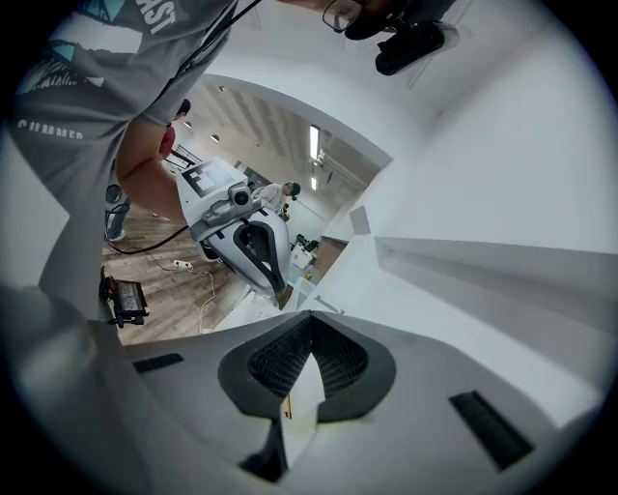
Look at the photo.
The camera is separated from the spot at (x=326, y=287) by 1108 mm.
The distance from the camera to the spot at (x=220, y=264) is 2105 mm.
The scene depth at the spot at (x=192, y=303) is 1167 mm.
From the camera's viewpoint, the farther of the spot at (x=416, y=216) and the spot at (x=186, y=289) is the spot at (x=186, y=289).
